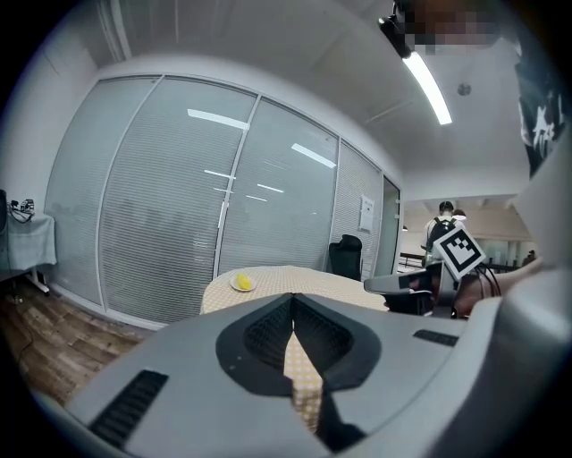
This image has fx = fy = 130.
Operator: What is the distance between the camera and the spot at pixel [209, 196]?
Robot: 93 cm
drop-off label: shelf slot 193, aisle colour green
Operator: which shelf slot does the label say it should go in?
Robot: the label says shelf slot 193.
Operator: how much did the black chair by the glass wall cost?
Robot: can't tell from the photo
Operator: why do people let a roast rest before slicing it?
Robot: resting helps the meat hold on to its juices so it stays moist when cut.
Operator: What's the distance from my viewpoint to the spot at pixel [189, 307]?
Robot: 87 cm
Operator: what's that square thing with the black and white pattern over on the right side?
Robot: it's a printed marker tag, like the ones used for tracking.
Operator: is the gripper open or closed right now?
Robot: closed, or very nearly
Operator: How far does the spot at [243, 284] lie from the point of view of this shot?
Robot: 56 cm
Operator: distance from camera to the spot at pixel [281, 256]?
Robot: 121 cm
